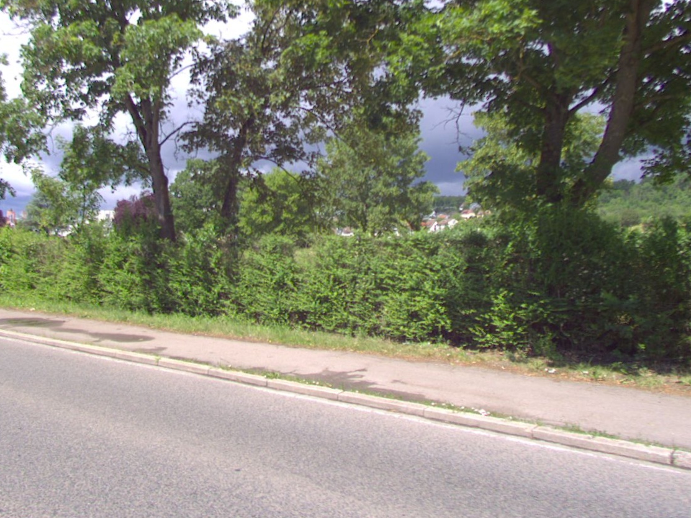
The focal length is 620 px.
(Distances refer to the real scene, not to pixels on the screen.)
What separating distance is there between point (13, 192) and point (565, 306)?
27.2m

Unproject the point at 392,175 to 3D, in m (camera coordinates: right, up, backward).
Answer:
(4.05, 7.34, -56.79)

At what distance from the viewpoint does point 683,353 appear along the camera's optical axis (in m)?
8.85

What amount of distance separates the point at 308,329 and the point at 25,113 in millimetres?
9821

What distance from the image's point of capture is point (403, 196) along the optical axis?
183ft

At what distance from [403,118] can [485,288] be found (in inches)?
148

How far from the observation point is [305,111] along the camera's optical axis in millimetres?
16625

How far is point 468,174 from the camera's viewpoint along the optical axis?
40048 mm

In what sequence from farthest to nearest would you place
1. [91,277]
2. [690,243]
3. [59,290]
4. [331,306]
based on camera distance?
[59,290] > [91,277] > [331,306] > [690,243]

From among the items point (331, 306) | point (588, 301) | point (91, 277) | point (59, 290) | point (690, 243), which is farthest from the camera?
point (59, 290)

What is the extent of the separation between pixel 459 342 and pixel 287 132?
8.66 metres

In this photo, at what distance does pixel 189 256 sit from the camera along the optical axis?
13560 millimetres

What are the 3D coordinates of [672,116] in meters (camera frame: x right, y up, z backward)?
(5.83, 2.51, -11.99)

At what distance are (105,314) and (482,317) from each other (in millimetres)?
8457

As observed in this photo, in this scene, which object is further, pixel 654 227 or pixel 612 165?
pixel 612 165

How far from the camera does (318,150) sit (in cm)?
1774

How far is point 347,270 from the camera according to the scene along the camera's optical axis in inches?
442

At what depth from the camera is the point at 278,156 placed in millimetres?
15357

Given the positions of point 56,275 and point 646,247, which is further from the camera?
point 56,275

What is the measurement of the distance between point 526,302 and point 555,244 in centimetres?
93

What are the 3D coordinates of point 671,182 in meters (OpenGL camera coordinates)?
(6.93, 1.62, -14.37)

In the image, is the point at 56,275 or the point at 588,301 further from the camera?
the point at 56,275

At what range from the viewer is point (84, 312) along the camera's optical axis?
1444 cm
